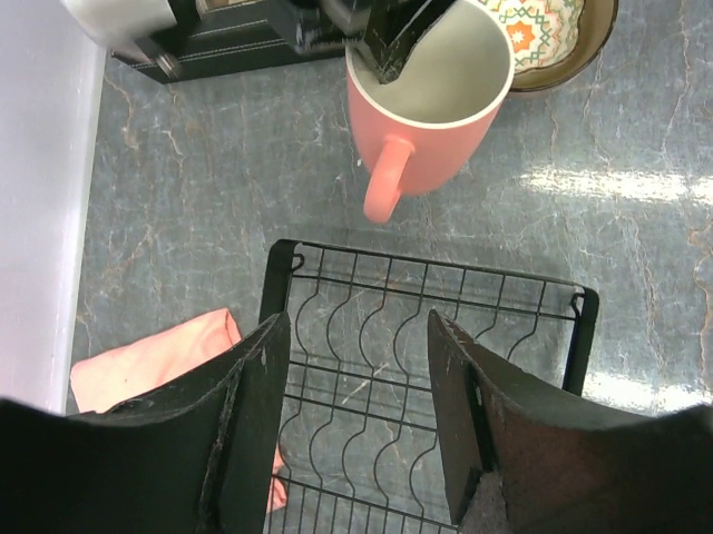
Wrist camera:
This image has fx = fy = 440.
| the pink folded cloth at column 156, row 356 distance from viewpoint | 0.49 meters. |
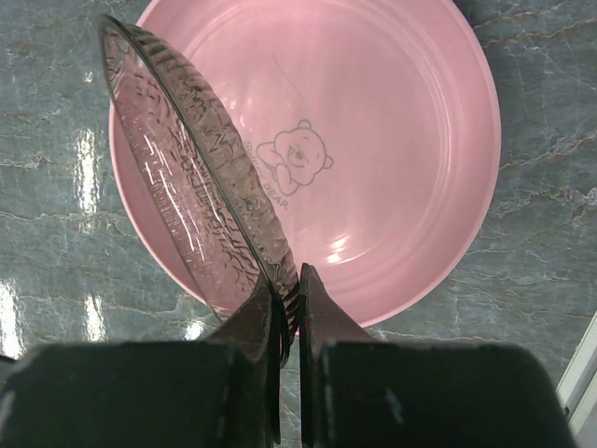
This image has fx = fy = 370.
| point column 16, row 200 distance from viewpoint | 0.26 meters. |
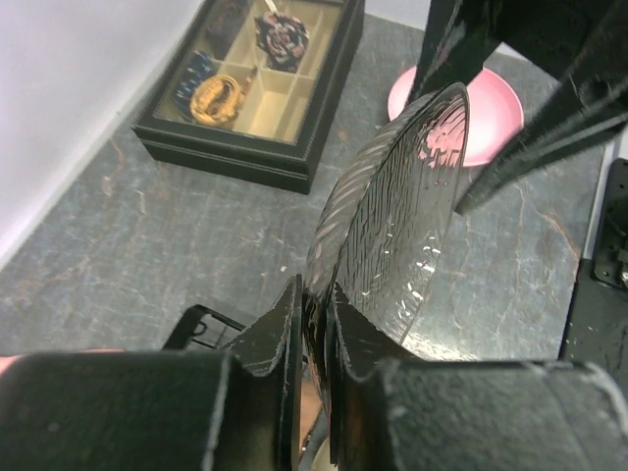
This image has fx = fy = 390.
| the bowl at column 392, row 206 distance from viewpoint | 0.17 meters. |
